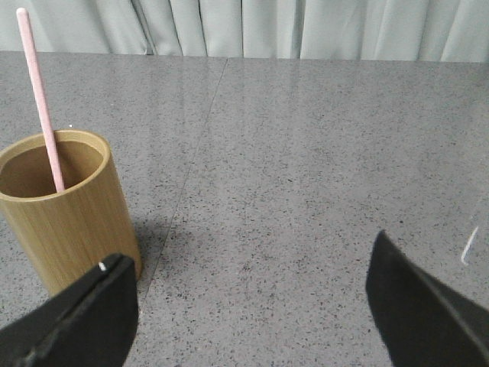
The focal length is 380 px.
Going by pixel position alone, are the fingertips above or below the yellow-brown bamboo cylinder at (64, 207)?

below

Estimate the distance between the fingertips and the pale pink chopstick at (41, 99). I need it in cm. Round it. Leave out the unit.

24

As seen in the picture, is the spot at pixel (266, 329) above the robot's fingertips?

no

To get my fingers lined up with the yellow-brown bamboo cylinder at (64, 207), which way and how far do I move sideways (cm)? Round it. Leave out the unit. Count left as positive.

+12

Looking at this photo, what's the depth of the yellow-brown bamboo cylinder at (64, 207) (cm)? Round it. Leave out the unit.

24

